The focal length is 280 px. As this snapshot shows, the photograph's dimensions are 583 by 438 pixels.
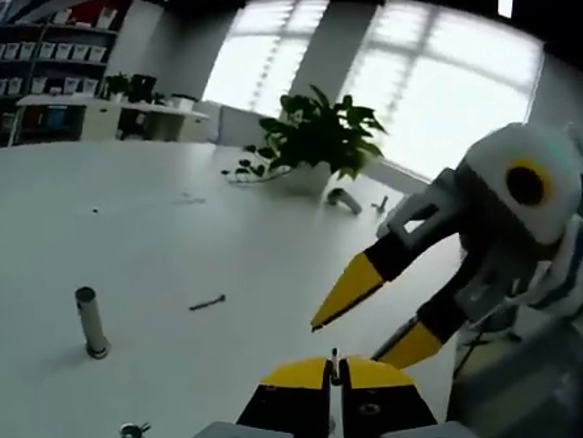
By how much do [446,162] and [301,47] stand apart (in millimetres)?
2175

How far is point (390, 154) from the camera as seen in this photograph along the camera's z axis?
95.20 inches

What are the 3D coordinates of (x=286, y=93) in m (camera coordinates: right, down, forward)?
(-0.091, -1.489, 3.058)

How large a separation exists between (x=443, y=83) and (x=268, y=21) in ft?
8.425

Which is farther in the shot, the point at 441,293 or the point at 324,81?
the point at 324,81

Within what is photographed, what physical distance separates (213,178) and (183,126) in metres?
2.559

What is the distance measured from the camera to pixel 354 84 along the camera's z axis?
253.1 cm

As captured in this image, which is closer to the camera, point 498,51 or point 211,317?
point 211,317

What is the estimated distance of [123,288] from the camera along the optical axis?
27.7cm

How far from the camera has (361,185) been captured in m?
1.522

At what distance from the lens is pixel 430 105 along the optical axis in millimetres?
2136

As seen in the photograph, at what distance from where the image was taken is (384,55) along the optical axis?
2.306 metres

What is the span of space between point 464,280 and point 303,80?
10.177ft

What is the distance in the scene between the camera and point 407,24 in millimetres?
2113

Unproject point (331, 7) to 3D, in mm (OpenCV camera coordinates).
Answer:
(352, -2485, 2517)

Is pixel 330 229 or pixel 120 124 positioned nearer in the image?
pixel 330 229

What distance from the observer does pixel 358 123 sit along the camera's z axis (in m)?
0.849

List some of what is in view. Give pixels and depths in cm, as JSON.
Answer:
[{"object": "loose cotter pin", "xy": [205, 302], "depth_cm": 30.7}]
